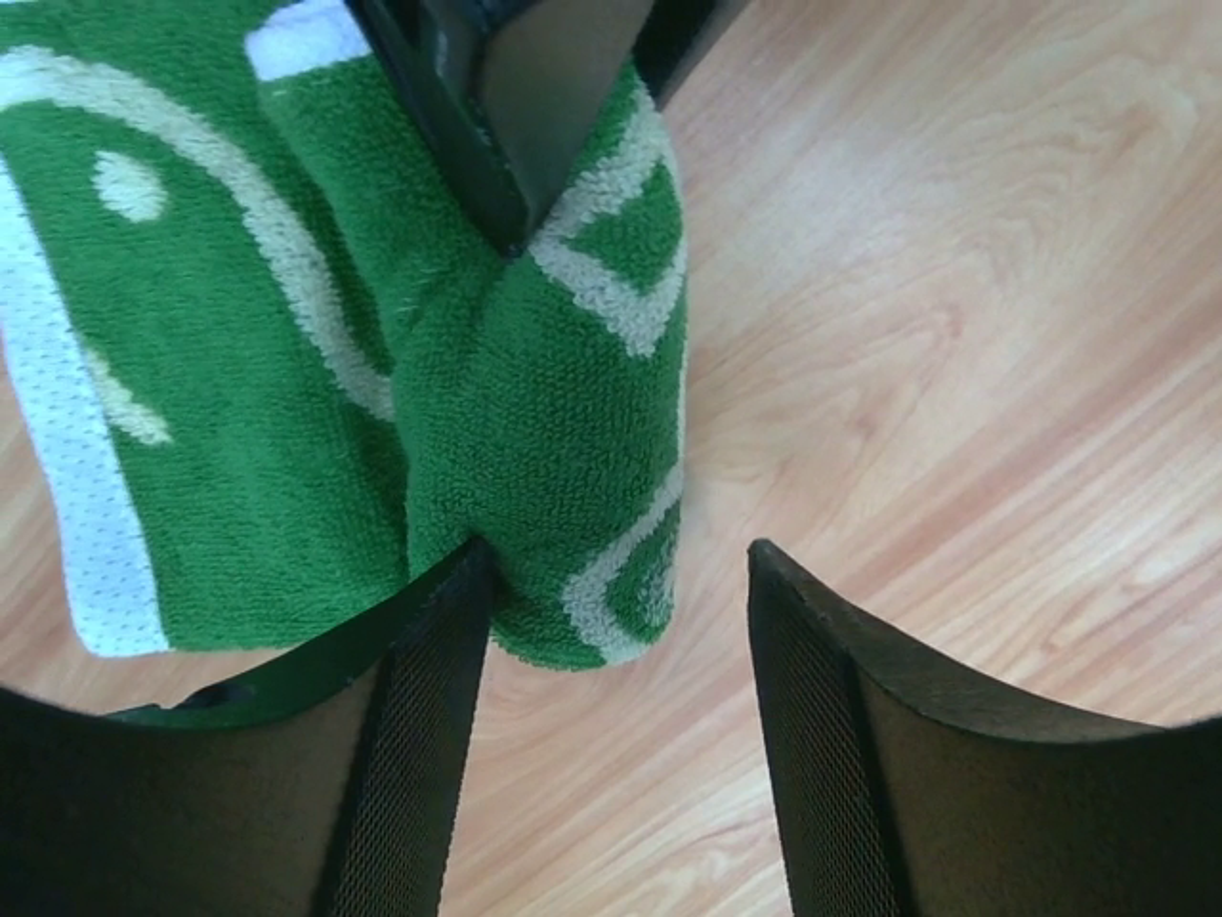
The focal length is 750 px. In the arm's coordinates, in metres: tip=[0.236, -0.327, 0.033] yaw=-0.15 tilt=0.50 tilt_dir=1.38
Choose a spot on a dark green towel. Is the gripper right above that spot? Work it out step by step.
Dark green towel: at (535, 402)
Spot straight below the gripper: (618, 566)
Error right in the picture: about -0.014 m
Error up in the picture: about 0.038 m
Picture right, in the arm's axes = (cos(yaw), sin(yaw)) = (cos(-0.15), sin(-0.15)) = (0.989, -0.149)
Picture up, in the arm's axes = (-sin(yaw), cos(yaw)) = (0.149, 0.989)
Move = error right * picture right + error up * picture up = -0.014 * (0.989, -0.149) + 0.038 * (0.149, 0.989) = (-0.008, 0.040) m
Target = tip + move = (0.236, -0.327) + (-0.008, 0.040) = (0.228, -0.287) m
Length of the move = sqrt((-0.008)^2 + 0.040^2) = 0.041 m
Lined up (within 0.02 m)? 0.041 >= 0.02, so no
